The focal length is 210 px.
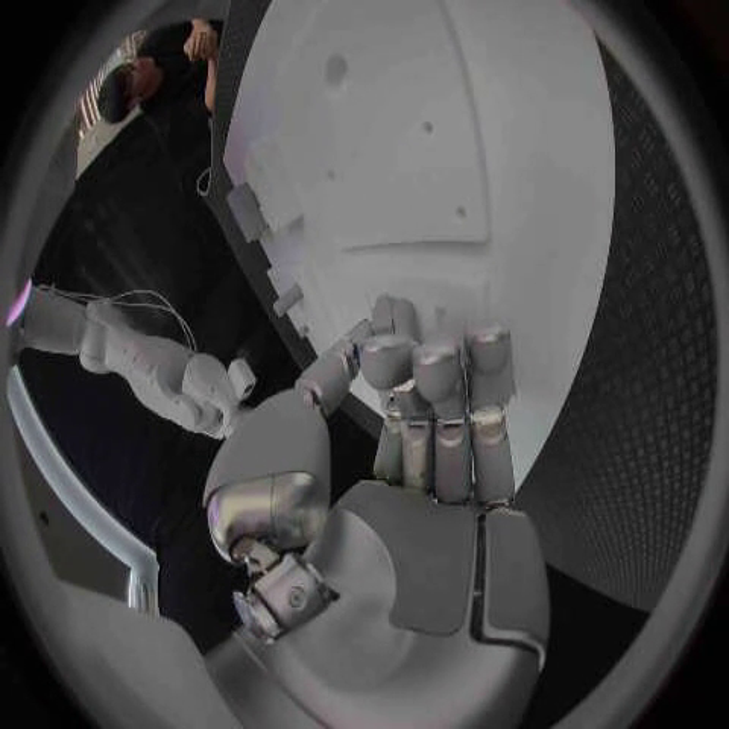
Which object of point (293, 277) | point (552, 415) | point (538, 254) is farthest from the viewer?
point (293, 277)

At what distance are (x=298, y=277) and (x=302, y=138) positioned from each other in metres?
0.131

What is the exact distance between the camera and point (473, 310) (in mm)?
95

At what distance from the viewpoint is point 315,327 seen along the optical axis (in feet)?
0.913

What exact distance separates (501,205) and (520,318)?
4.4cm

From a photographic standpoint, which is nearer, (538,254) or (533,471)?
(538,254)

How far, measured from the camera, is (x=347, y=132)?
8.1 centimetres

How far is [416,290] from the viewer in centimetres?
11.5

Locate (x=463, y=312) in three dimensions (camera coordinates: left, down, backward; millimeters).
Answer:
(-50, -22, -99)

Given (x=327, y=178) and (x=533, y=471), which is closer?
(x=327, y=178)

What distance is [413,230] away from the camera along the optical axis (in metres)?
0.093

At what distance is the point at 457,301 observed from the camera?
0.323 ft

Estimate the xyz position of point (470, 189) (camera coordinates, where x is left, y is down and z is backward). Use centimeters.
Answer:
(-3.9, -5.4, -6.3)

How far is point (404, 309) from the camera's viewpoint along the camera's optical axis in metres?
0.122

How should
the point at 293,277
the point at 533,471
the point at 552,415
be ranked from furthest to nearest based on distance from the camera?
the point at 293,277, the point at 533,471, the point at 552,415

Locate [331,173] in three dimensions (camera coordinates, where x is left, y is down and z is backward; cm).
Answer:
(2.2, -9.5, -10.6)

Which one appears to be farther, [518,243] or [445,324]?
[445,324]

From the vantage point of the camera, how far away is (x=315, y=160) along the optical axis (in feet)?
0.353

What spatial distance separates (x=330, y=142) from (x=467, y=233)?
87mm

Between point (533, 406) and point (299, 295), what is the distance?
23.9 cm

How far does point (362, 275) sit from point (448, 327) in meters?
0.072

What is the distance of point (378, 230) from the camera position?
0.357 ft

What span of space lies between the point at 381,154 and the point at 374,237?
41 mm
